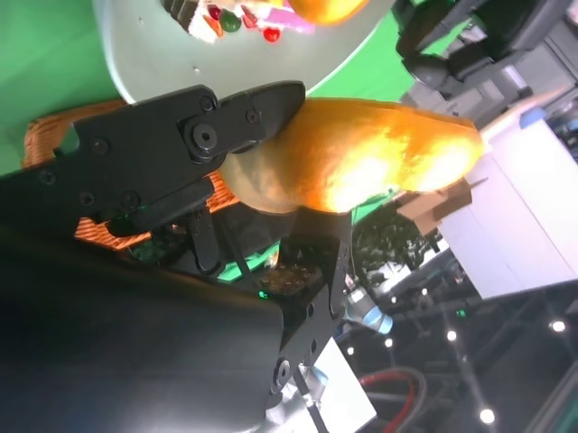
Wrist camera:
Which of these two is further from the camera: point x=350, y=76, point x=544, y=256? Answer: Point x=544, y=256, by depth.
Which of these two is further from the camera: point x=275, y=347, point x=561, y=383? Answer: Point x=561, y=383, by depth.
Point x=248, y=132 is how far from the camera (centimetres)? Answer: Around 8.8 cm.
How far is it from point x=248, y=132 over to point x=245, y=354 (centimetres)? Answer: My estimate is 5.2 cm.
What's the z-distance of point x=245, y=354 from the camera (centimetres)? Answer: 7.0 cm.
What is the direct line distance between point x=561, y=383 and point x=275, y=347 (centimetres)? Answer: Best guess: 451.1 cm.
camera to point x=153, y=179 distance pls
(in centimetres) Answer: Estimated at 7.4 cm.
